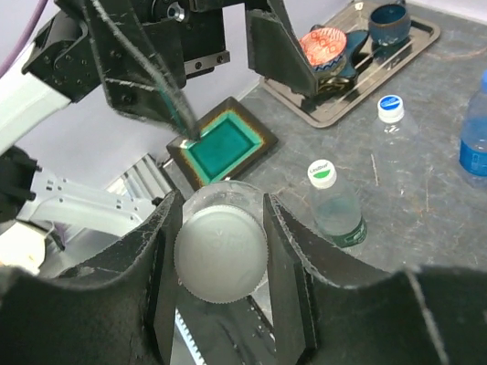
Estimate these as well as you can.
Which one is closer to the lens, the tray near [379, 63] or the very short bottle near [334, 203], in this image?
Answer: The very short bottle.
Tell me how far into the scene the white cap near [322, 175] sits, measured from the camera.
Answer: 416 mm.
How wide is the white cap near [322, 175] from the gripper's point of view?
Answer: 32 mm.
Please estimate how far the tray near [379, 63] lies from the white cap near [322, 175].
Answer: 474 mm.
